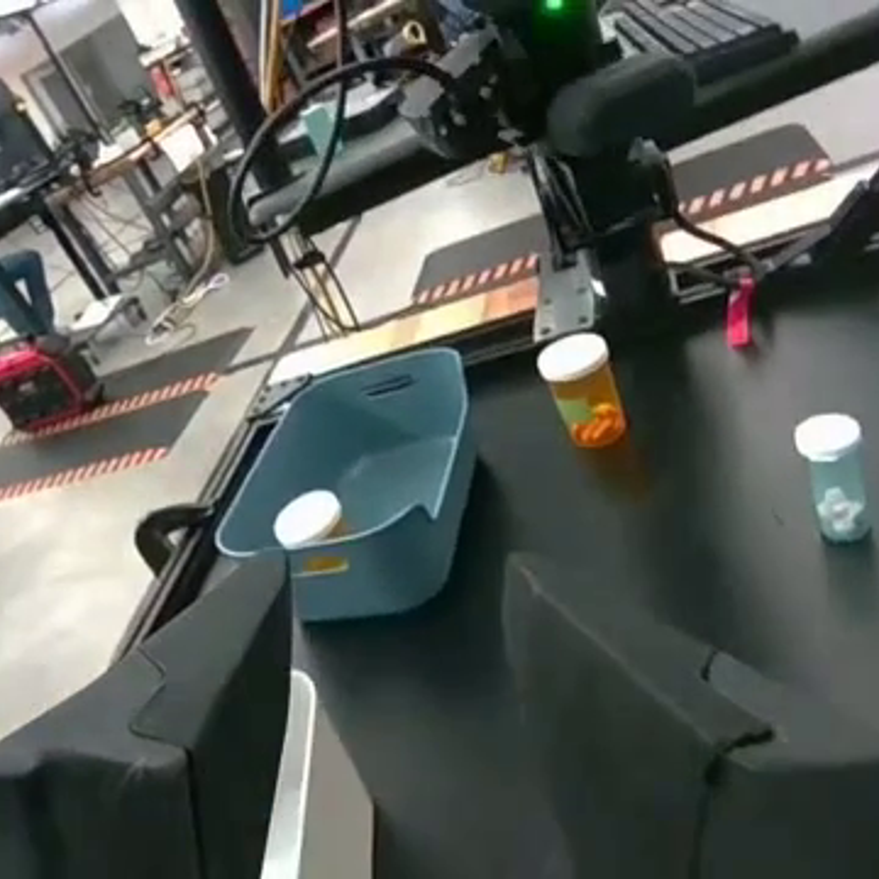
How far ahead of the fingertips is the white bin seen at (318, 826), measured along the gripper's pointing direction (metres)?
0.155 m
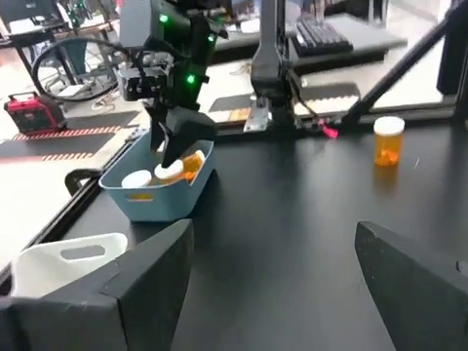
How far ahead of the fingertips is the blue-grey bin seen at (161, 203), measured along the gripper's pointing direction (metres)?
0.328 m
